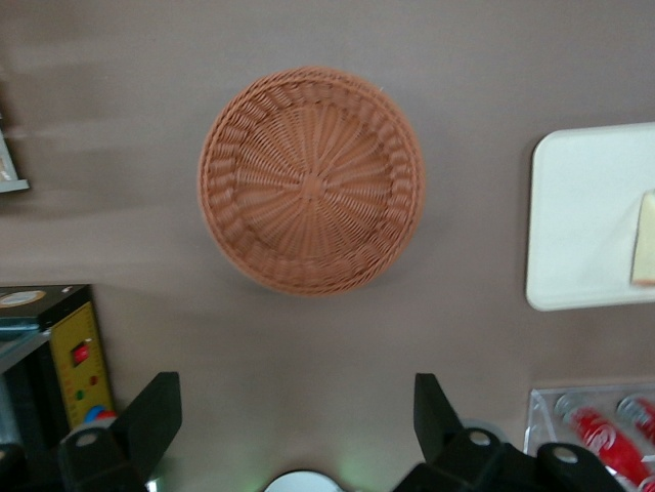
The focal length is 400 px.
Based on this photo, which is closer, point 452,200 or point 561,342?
point 452,200

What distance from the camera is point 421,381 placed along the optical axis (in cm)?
14.0

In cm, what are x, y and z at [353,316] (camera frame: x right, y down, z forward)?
(3.6, 10.1, 62.3)

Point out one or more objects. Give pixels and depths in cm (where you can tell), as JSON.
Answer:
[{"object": "basket", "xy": [311, 181], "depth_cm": 55.3}, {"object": "tray", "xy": [583, 226], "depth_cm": 58.7}, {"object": "sandwich", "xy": [645, 241]}]

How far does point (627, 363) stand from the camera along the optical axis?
653 mm

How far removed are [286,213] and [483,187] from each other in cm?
28.7

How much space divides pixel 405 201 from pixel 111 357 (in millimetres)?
523

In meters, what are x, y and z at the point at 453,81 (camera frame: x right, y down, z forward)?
(0.167, -0.229, 0.534)

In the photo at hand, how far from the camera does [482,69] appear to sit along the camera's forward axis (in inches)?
20.89

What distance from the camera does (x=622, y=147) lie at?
1.830ft

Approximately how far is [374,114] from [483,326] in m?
0.371

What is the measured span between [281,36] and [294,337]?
0.433 metres

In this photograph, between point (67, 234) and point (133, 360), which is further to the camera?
point (133, 360)

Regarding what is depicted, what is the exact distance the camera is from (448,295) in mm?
616

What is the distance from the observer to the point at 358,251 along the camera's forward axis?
573 millimetres

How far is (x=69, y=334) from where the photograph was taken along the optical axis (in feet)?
1.786

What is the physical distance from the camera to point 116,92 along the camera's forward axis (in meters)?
0.531

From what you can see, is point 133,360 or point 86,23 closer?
point 86,23
